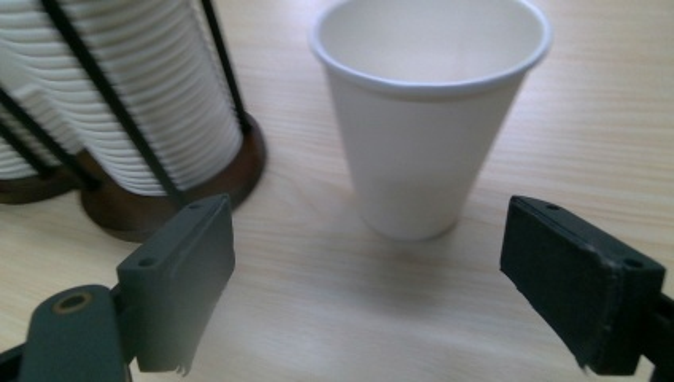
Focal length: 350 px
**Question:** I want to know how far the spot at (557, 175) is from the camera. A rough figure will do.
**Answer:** It's 7 in away.

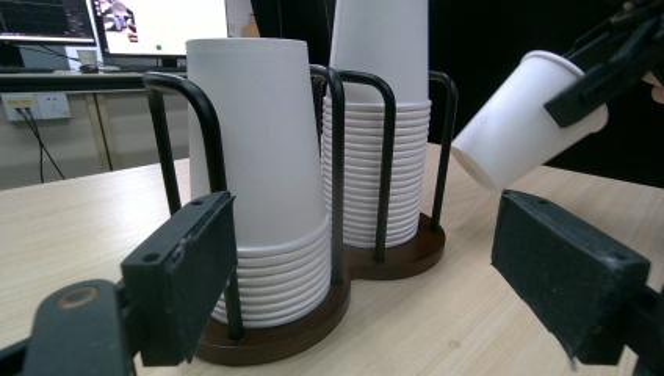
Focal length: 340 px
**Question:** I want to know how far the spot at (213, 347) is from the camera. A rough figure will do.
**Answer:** It's 6 in away.

